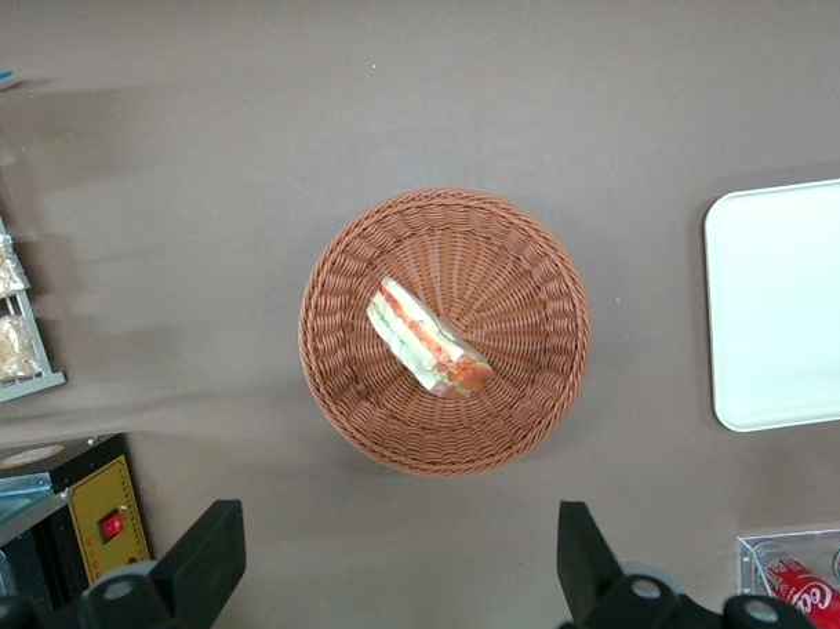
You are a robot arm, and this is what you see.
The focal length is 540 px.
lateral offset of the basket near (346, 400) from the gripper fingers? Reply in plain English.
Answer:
9.0 centimetres to the left.
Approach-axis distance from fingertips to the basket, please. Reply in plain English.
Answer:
Roughly 39.9 centimetres ahead of the tips.
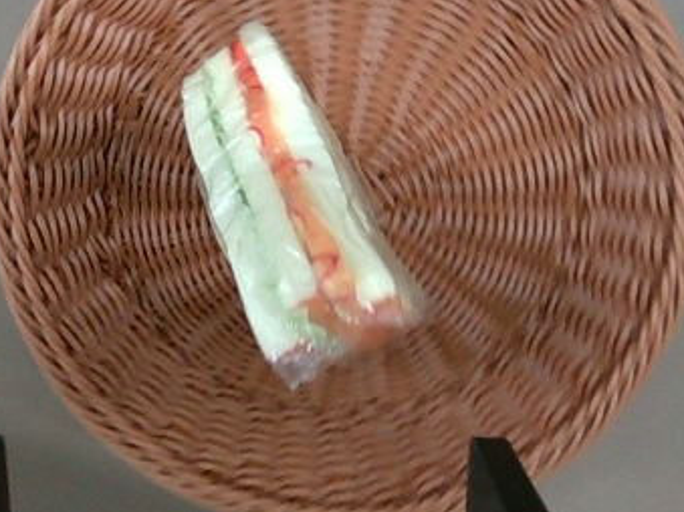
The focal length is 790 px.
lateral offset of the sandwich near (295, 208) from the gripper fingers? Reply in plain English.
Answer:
1.1 centimetres to the right.
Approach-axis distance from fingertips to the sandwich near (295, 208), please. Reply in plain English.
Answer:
Roughly 11.3 centimetres ahead of the tips.
